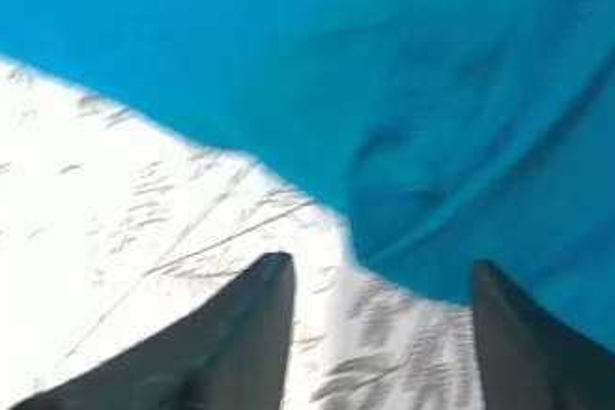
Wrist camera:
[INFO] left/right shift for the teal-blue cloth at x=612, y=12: right 4.9 centimeters
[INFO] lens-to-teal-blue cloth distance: 15.3 centimeters
